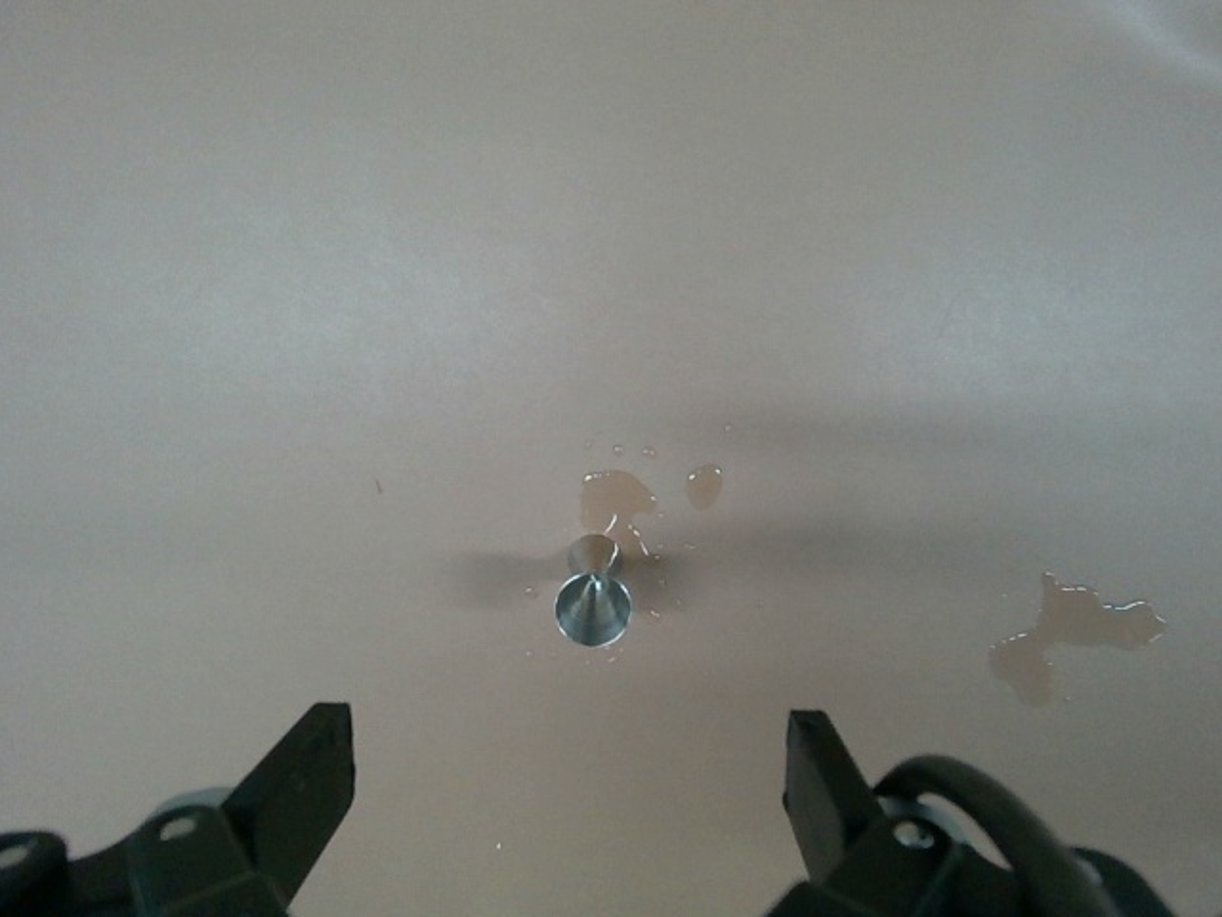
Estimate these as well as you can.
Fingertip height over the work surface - 40 centimeters.
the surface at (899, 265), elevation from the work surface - 0 centimeters.
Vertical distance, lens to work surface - 56 centimeters.
